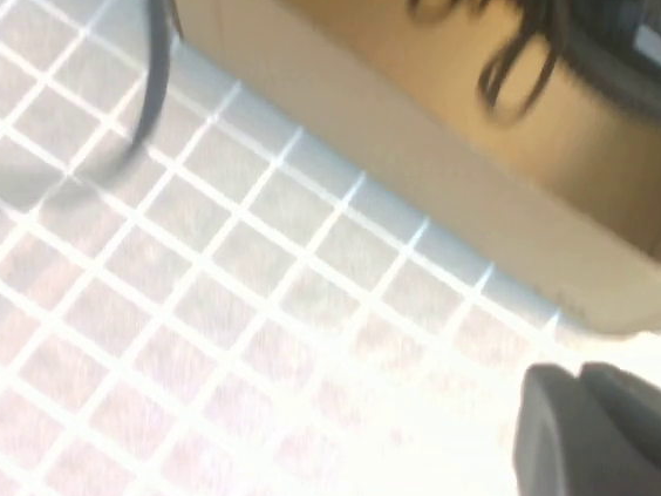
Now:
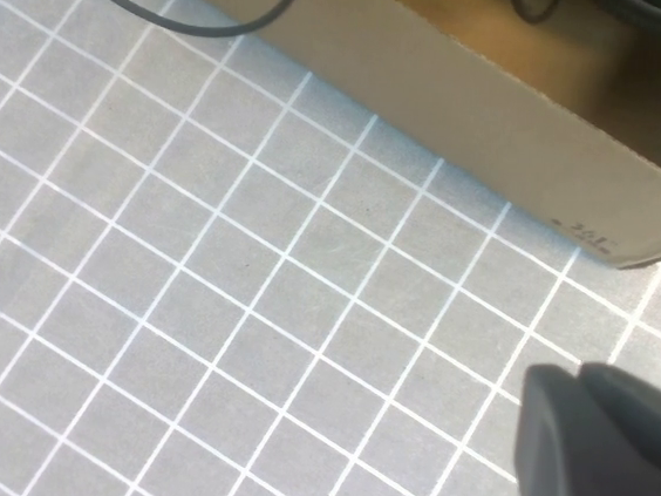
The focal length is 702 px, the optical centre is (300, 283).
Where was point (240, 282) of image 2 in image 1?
[221, 332]
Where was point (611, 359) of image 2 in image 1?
hidden
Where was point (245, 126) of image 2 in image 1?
[233, 177]
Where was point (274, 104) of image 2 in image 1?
[264, 159]
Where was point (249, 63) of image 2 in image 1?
[241, 118]
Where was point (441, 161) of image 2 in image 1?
[427, 221]
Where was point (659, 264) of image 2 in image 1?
[639, 332]
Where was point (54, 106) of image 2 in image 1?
[43, 148]
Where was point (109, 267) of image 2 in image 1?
[89, 313]
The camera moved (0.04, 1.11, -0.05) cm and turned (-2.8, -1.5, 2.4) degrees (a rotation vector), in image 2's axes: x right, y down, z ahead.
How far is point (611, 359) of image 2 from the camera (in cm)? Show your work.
Same point in image 1: hidden, so can't triangulate
Depth by eye ~ 41.5 cm
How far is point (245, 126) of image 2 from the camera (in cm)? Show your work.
Same point in image 1: (233, 177)
Lens distortion: small
Corrected for the turn = (233, 177) rotated by (2.8, 1.5, -2.4) degrees = (246, 144)
Parallax in y = 144 - 126 = 18 px
Pixels from centre = 144 - 283 = -139 px
Depth = (focal length * move down - pixels from centre * move ahead) / parallax = (702 * 1.11 - (-139) * (-0.05)) / 18 = (779.22 - 6.95) / 18 = 772.27 / 18 = 42.9 cm
